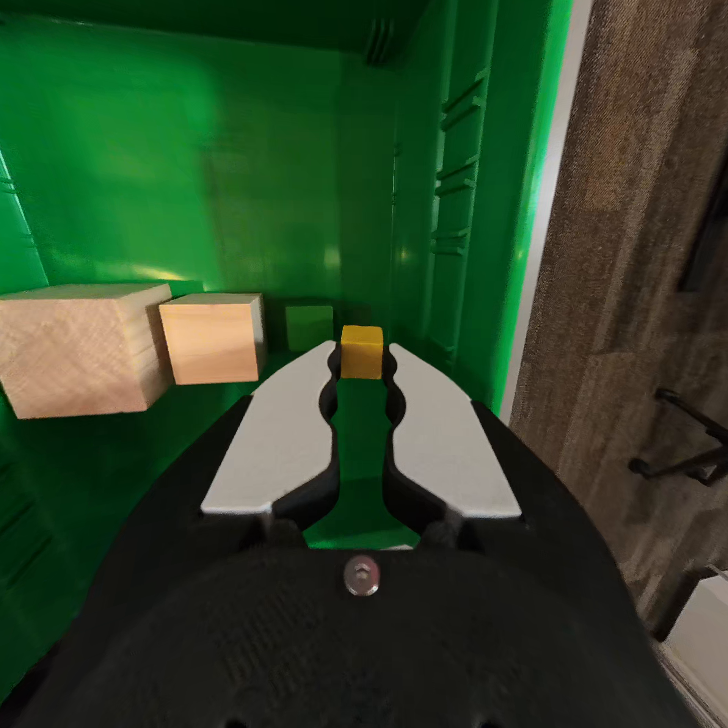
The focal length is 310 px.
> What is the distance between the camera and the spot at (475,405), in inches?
about 3.7 inches
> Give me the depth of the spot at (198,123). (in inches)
about 5.7 inches
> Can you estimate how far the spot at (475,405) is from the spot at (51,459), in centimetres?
about 20.5 centimetres
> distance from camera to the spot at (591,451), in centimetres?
about 134.7 centimetres
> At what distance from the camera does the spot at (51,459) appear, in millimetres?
about 155 millimetres
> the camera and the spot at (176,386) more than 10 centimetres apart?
yep
